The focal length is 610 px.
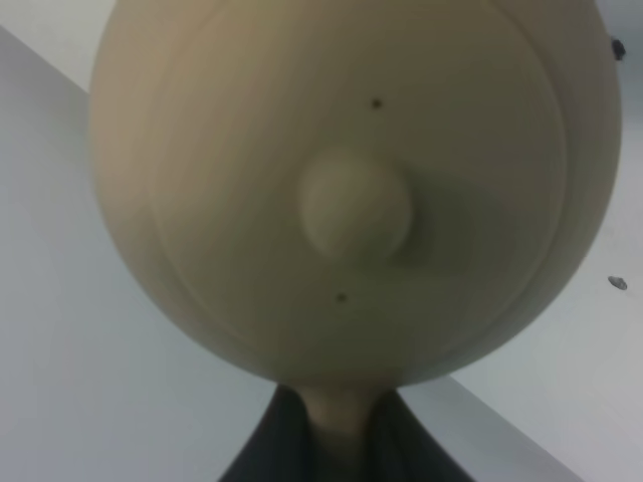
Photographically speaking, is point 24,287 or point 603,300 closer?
point 603,300

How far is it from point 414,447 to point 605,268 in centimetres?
19.6

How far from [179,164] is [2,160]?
1.364 feet

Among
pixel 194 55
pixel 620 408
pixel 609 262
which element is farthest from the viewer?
pixel 620 408

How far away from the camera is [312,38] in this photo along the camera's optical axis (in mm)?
78

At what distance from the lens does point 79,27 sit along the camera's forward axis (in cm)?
38.6

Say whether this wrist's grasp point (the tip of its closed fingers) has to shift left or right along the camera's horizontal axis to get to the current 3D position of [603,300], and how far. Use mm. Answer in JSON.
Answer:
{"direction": "right", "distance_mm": 121}

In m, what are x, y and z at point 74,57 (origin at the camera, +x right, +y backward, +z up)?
(-0.177, -0.432, 0.131)

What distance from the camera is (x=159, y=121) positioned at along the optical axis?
0.085 metres

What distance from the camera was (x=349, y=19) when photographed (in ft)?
0.255

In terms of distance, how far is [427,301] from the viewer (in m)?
0.095

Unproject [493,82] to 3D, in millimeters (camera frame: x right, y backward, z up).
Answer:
(22, -82, 22)

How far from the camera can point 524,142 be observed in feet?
0.284

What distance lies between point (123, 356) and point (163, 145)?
38.1 centimetres

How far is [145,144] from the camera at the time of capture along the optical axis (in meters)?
0.087

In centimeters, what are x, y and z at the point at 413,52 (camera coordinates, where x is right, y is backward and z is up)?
(1.1, -7.9, 2.5)

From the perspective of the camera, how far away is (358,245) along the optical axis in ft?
0.286

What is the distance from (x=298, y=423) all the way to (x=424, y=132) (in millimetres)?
52

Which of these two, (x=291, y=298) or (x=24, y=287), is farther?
(x=24, y=287)

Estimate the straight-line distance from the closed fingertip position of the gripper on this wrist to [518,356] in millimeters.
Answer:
281

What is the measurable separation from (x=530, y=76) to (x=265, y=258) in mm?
45

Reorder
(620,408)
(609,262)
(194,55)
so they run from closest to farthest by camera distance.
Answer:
(194,55) → (609,262) → (620,408)

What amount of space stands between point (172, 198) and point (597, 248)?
20.9 centimetres

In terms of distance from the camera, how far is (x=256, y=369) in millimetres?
102

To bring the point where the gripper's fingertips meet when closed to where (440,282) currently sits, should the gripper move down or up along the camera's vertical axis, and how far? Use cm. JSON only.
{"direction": "up", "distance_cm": 2.4}

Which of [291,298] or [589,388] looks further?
[589,388]

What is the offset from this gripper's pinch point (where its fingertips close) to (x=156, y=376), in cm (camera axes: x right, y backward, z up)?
(-12.5, -31.3, -6.4)
